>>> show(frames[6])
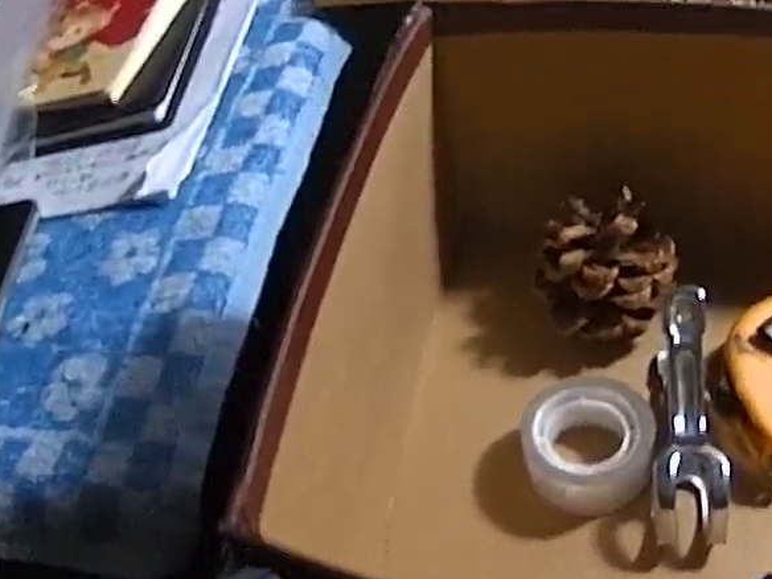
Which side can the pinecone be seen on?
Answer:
Right.
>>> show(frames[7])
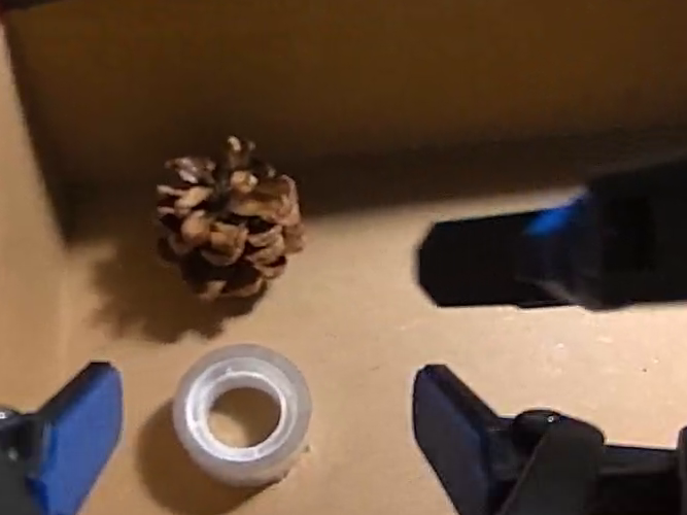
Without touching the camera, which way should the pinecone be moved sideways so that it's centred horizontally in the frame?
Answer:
Right.
